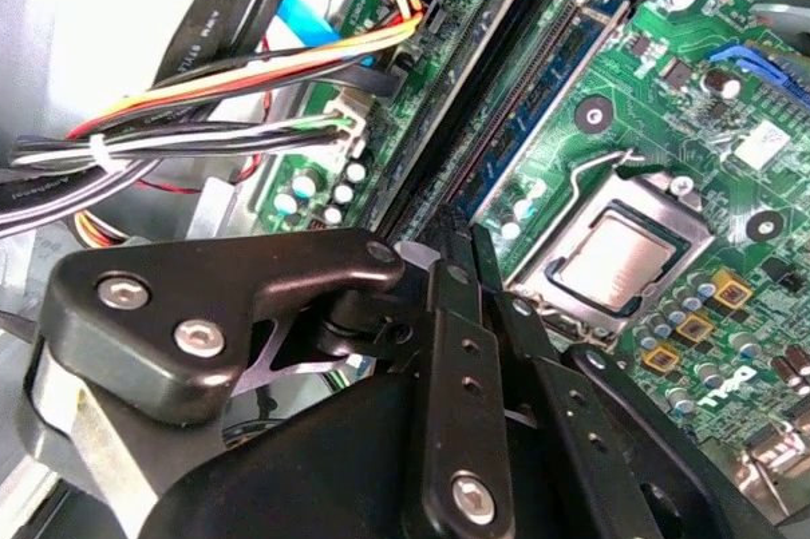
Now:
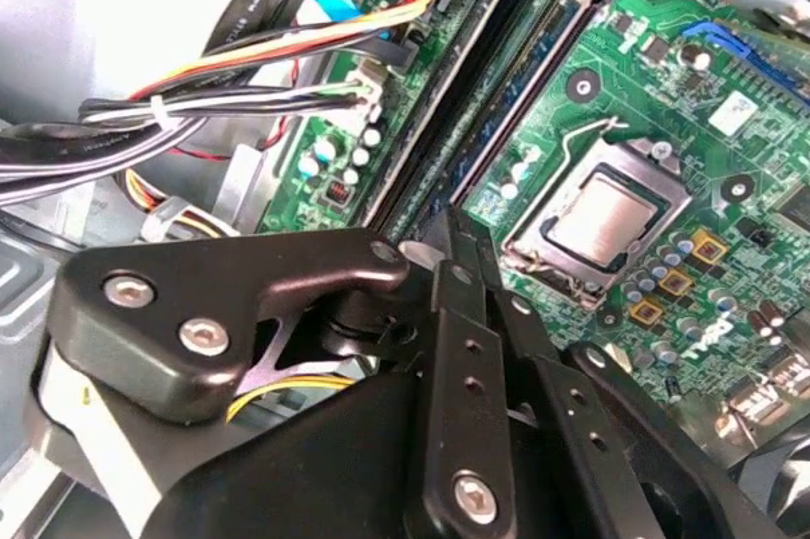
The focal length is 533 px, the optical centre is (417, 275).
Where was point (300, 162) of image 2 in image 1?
[277, 198]
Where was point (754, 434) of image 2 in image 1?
[778, 488]
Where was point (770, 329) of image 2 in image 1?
[799, 378]
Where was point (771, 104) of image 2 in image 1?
[805, 135]
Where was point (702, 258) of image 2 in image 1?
[724, 302]
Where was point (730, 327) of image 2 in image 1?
[753, 373]
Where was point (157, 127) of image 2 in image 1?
[100, 170]
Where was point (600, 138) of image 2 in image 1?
[613, 172]
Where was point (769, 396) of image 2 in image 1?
[795, 447]
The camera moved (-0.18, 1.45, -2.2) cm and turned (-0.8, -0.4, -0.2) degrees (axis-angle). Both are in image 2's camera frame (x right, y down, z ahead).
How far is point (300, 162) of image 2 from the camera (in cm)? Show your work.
Same point in image 1: (277, 198)
Lens distortion: small
Without the rotation = (277, 198) rotated by (0.8, 0.4, 0.2) degrees = (281, 190)
Disparity in y = 190 - 162 = 28 px
Pixels from centre = 190 - 275 = -85 px
Depth = (focal length * move down - pixels from centre * move ahead) / disparity = (533 * 1.45 - (-85) * (-2.2)) / 28 = (772.85 - 187) / 28 = 585.85 / 28 = 20.9 cm
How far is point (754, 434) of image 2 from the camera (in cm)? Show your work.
Same point in image 1: (778, 488)
Lens distortion: small
Without the rotation = (778, 488) rotated by (0.8, 0.4, 0.2) degrees = (781, 482)
Disparity in y = 482 - 434 = 48 px
Pixels from centre = 482 - 275 = 207 px
Depth = (focal length * move down - pixels from centre * move ahead) / disparity = (533 * 1.45 - 207 * (-2.2)) / 48 = (772.85 - (-455.4)) / 48 = 1228.25 / 48 = 25.6 cm
